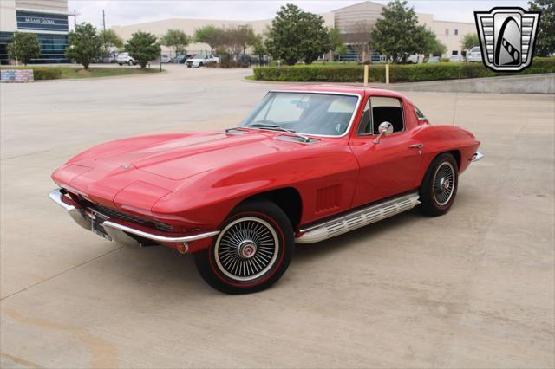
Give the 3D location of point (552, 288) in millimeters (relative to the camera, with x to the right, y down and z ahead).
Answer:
(2064, 777, 3975)

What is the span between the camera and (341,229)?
4426 millimetres

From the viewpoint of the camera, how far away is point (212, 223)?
349 centimetres

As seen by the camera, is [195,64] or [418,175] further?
[195,64]

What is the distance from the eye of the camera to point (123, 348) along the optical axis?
3.13 metres

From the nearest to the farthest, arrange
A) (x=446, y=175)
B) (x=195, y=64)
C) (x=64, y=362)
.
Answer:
(x=64, y=362) < (x=446, y=175) < (x=195, y=64)

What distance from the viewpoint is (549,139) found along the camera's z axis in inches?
419

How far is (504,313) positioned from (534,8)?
1027 inches

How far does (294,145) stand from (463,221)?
228 cm

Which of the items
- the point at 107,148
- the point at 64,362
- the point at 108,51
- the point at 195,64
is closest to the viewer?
the point at 64,362

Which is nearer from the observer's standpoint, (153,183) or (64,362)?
(64,362)

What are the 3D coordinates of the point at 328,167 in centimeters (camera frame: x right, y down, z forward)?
(41, -14, 427)

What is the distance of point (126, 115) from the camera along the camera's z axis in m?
15.5

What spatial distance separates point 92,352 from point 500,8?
14771 millimetres

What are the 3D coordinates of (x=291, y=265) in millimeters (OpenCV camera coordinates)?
(118, 670, 4379)

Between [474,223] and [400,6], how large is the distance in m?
28.9

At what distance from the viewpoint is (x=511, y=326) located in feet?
11.2

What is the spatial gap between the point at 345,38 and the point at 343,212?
6946cm

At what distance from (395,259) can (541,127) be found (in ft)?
31.8

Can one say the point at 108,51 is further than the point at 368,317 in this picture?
Yes

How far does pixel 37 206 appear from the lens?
608cm

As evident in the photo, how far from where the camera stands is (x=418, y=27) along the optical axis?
32.0 meters

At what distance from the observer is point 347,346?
314 cm
